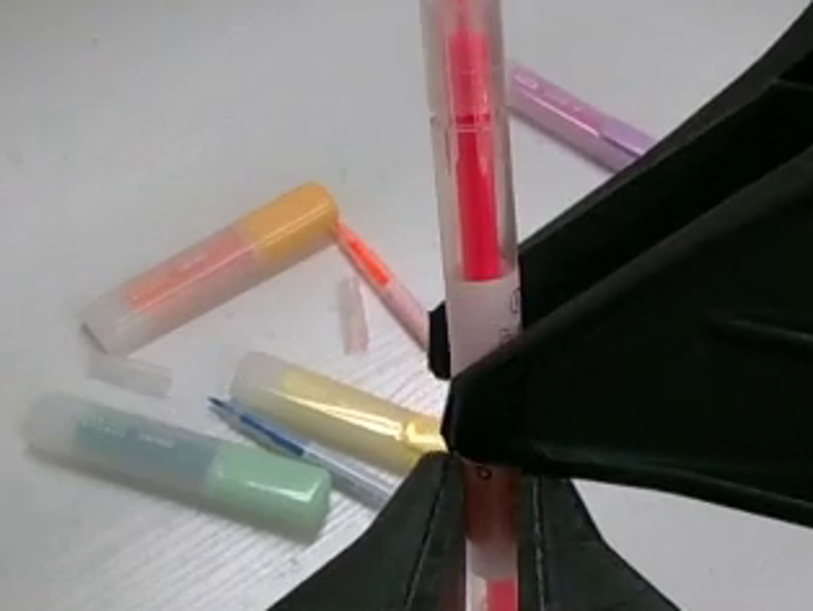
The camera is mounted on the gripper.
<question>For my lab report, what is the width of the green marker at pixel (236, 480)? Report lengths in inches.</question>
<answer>1.0 inches.</answer>
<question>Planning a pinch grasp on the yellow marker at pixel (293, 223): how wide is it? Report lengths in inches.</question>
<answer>1.0 inches.</answer>
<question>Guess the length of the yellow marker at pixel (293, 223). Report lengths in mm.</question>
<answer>116 millimeters.</answer>
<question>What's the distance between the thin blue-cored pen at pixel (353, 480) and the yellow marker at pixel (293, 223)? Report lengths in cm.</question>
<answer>12.0 centimeters.</answer>
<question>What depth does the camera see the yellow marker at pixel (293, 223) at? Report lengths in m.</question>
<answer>0.447 meters.</answer>
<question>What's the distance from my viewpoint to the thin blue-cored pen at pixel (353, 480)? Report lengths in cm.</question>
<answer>40.9 centimeters.</answer>
